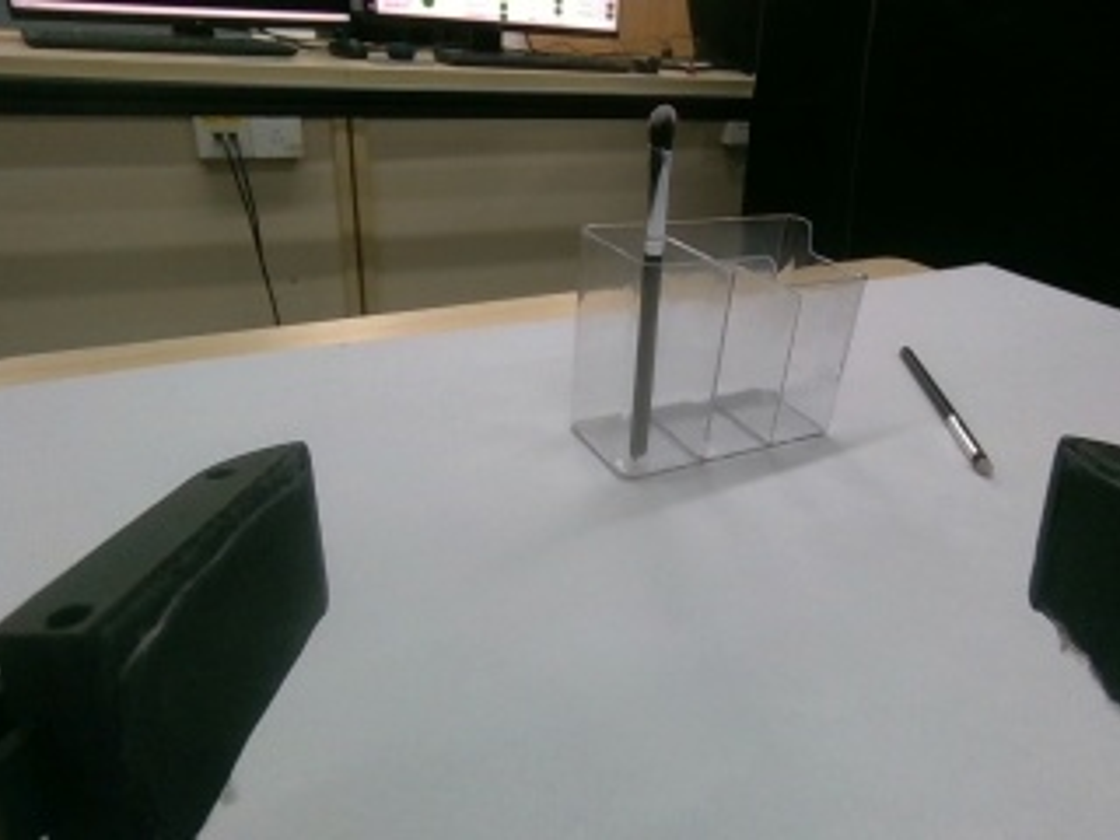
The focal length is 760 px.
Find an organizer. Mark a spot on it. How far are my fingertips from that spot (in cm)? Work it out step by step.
Where the fingertips would meet: at (668, 470), depth ~ 11.4 cm
Organizer: at (757, 302), depth ~ 32.8 cm
Forward = object depth - fingertip depth = 32.8 - 11.4 = 21.4 cm
Right of the fingertips ~ 5.7 cm
Down from the fingertips ~ -5.8 cm
Distance = sqrt(forward**2 + right**2 + down**2) = sqrt(21.4**2 + 5.7**2 + (-5.8)**2) = 22.9 cm
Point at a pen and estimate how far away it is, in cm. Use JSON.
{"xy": [960, 428], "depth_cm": 40.6}
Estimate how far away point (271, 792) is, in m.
0.20
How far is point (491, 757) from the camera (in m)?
0.21
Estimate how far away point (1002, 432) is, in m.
0.42
